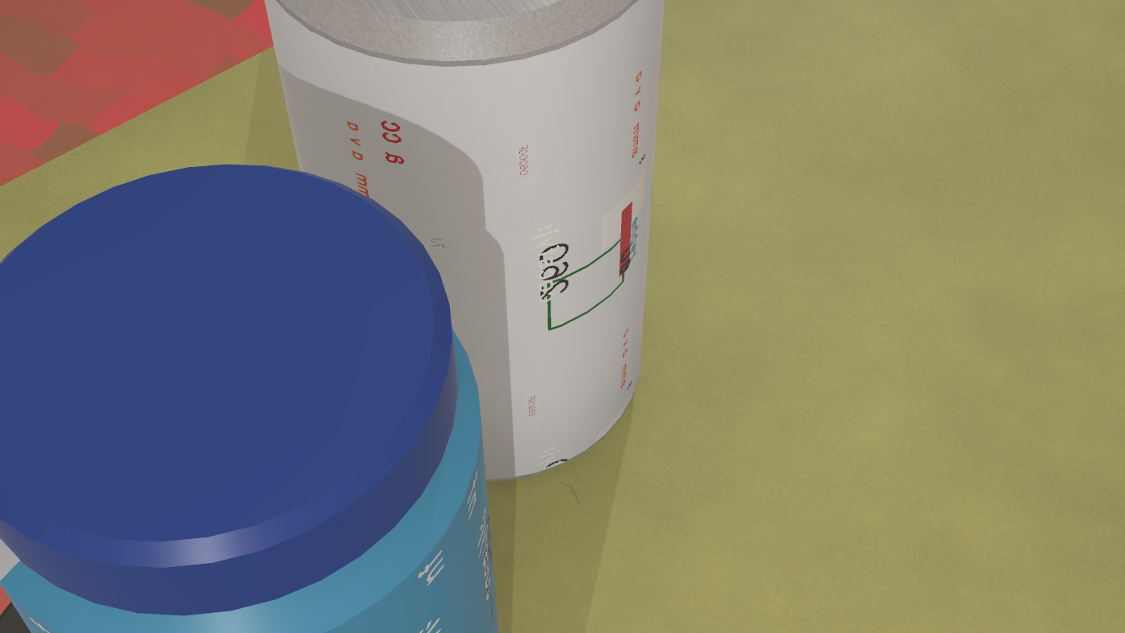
Is the spot at pixel (1106, 210) farther from the camera than the spot at pixel (379, 354), or is it the other way around?
Answer: the spot at pixel (1106, 210)
How far does the spot at pixel (374, 520) lie from the point of view of this shot, in meters?
Answer: 0.164 metres
Is it the spot at pixel (511, 132) or the spot at pixel (378, 505) that's closer to the camera?
Answer: the spot at pixel (378, 505)
Is the spot at pixel (448, 185) further back in the scene than the spot at pixel (312, 194)?
Answer: yes
What's the distance between the spot at pixel (378, 505) and the spot at pixel (448, 185), in meters?
Answer: 0.079 metres
